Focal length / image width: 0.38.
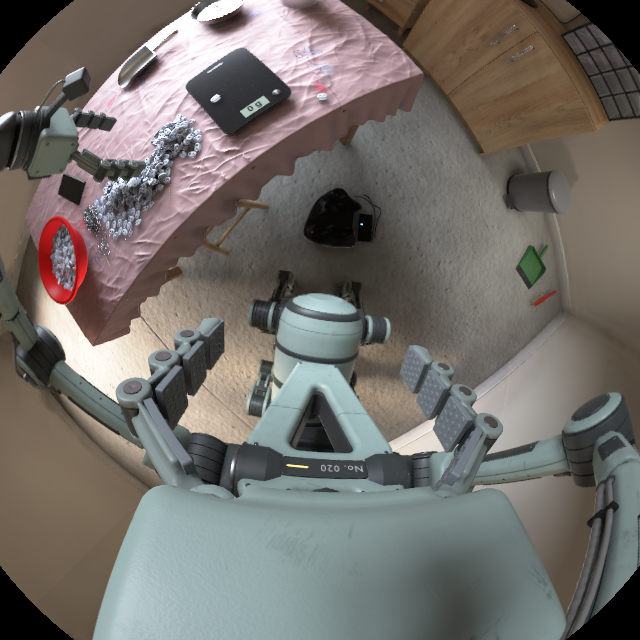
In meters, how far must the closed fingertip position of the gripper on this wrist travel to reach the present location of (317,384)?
0.459

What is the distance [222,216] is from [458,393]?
0.624 meters

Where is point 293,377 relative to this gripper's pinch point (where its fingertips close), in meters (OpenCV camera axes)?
(-0.064, 0.125, 0.442)

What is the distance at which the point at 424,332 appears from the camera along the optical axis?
1354 millimetres

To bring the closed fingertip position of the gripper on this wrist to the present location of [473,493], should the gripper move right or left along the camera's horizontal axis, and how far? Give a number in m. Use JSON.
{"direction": "right", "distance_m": 0.037}

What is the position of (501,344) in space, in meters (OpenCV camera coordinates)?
(1.323, 0.179, 1.424)

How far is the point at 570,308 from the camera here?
124.3 cm

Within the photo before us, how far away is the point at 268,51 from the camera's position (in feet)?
0.989

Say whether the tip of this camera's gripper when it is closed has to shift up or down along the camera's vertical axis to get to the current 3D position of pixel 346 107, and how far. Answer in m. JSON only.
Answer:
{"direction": "up", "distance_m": 0.478}

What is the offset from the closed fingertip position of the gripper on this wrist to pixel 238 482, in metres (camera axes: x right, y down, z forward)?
(-0.123, 0.231, 0.152)

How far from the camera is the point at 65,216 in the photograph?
393mm

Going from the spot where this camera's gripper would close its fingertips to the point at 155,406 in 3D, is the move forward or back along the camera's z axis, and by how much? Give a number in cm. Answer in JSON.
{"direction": "back", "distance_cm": 8.4}

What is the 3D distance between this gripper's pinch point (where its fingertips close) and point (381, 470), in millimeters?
326

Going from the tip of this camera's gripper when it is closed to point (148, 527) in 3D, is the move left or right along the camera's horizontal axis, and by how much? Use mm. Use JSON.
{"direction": "left", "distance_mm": 26}

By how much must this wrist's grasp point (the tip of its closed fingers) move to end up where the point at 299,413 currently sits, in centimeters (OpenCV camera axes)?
(-4.1, 17.6, 33.0)

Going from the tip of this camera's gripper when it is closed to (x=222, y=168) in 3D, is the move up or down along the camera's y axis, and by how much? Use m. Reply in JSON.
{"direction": "up", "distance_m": 0.338}

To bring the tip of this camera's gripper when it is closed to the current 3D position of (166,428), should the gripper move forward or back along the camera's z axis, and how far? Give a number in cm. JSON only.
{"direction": "back", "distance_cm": 9.1}

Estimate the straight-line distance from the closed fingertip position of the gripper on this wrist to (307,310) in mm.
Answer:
504

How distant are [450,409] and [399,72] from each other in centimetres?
67.2

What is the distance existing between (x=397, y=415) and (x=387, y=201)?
1.387m
